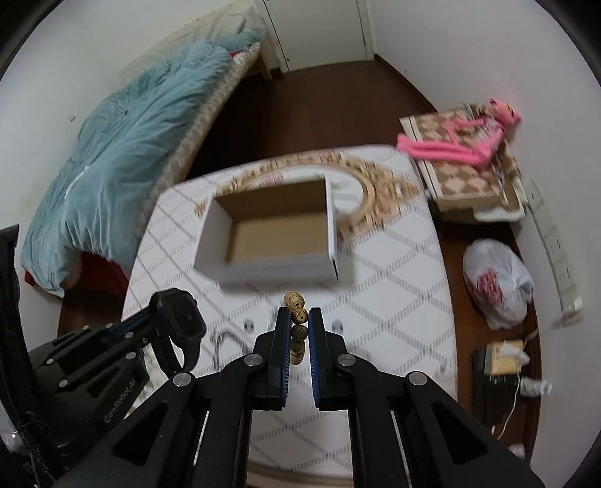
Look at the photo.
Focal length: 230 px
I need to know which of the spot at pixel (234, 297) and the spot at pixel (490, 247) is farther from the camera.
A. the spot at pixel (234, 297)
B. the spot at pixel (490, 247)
B. the spot at pixel (490, 247)

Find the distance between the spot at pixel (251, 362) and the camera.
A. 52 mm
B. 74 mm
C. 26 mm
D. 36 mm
B. 74 mm

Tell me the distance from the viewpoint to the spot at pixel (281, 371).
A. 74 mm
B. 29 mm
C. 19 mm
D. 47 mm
A. 74 mm

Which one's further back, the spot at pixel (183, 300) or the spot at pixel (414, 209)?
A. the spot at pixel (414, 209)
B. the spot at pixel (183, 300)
A. the spot at pixel (414, 209)

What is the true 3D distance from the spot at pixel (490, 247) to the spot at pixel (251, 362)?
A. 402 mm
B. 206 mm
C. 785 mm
C. 785 mm

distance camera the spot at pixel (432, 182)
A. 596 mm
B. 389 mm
A. 596 mm

